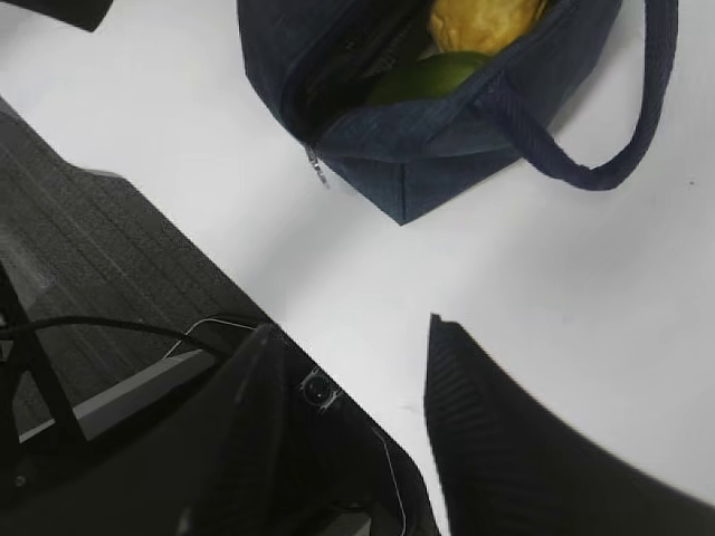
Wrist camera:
As seen in the frame, on which horizontal side of the fingertips is the yellow pear seen at (483, 27)? Return JSON. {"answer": "right"}
which way must the strap handle seen at (499, 105) travel sideways to end up centred in the photo? Return JSON. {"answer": "left"}
